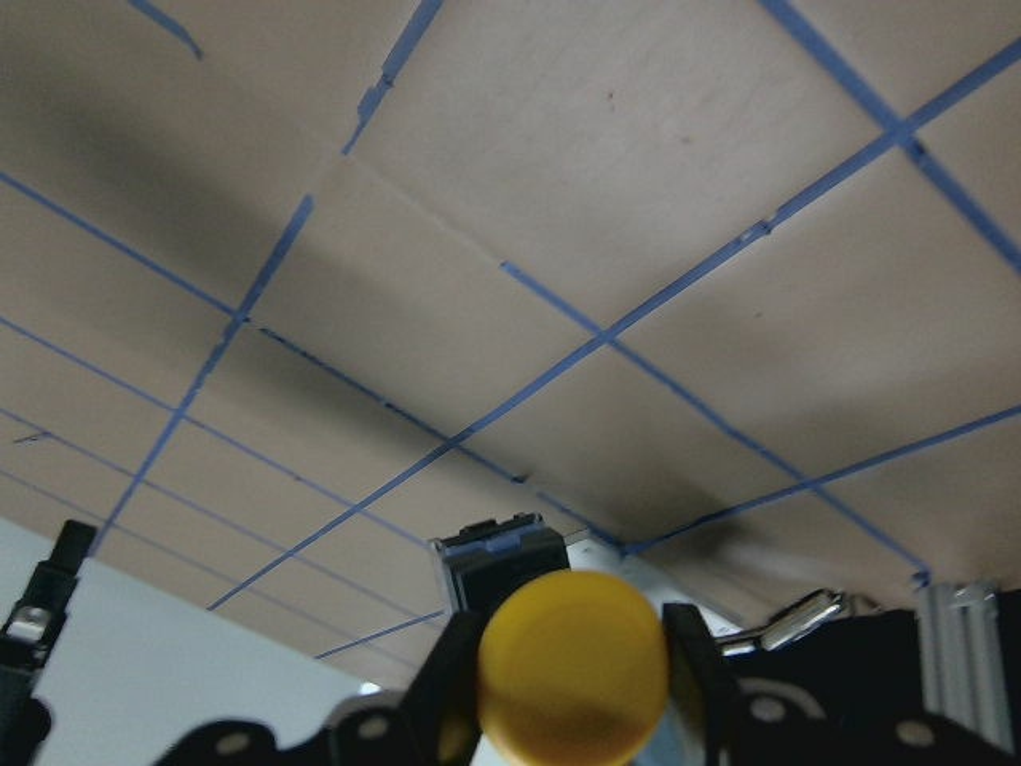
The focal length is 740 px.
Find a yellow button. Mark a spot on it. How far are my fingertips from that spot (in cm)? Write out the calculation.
Where the fingertips would meet: at (568, 650), depth ≈ 16.0 cm
Yellow button: at (571, 650), depth ≈ 13.9 cm
Forward = object depth − fingertip depth = 13.9 − 16.0 = -2.1 cm
Right of the fingertips ≈ -0.1 cm
Down from the fingertips ≈ -0.7 cm
Total distance = √(forward² + right² + down²) = √((-2.1)² + (-0.1)² + (-0.7)²) = 2.2 cm
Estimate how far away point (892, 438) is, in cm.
59.9
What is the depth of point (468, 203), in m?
0.514
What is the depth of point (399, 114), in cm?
47.0
